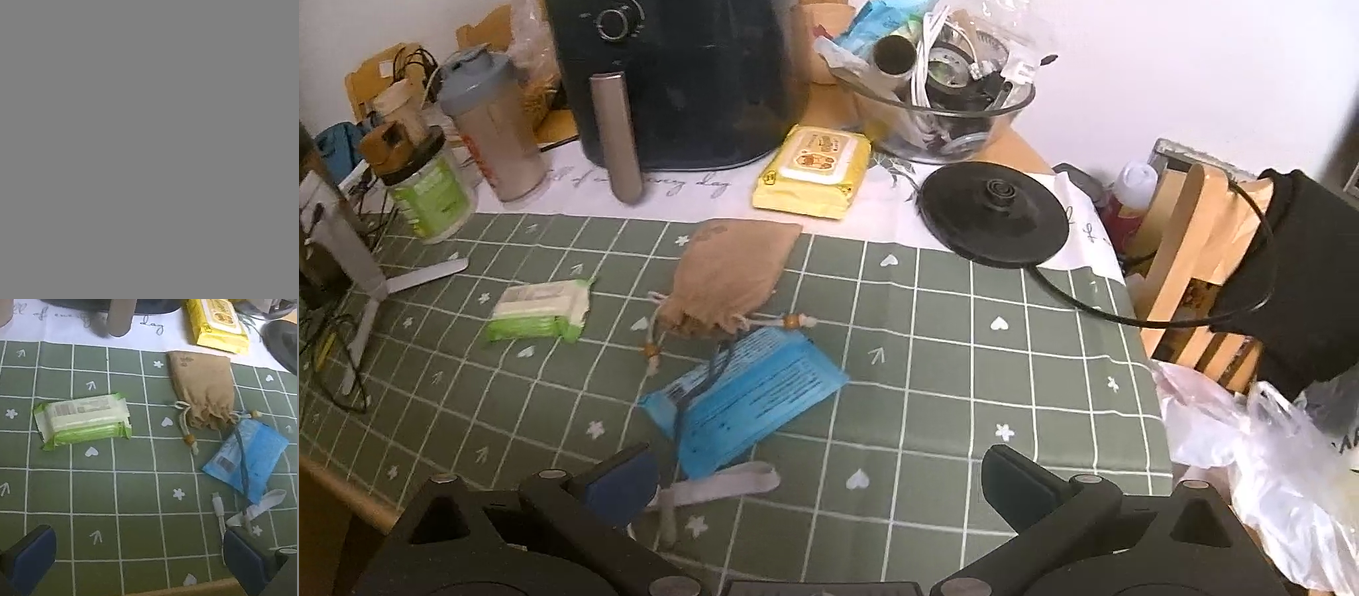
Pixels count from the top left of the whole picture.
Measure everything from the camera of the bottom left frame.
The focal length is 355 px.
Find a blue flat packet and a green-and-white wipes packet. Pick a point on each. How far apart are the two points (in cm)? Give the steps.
Blue flat packet: pixel (251, 455), depth ≈ 43.3 cm
Green-and-white wipes packet: pixel (83, 421), depth ≈ 39.2 cm
Difference across the image ≈ 20.9 cm
Depth difference = 43.3 - 39.2 = 4.1 cm
Straight-line distance = √(difference across the image² + depth difference²) = √(20.9² + 4.1²) = 21.3 cm
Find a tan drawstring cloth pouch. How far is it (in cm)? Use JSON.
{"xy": [204, 391], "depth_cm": 46.0}
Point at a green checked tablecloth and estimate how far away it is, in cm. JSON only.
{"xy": [48, 496], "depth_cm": 36.3}
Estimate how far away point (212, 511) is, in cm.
40.0
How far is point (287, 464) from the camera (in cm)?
46.2
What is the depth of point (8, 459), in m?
0.371
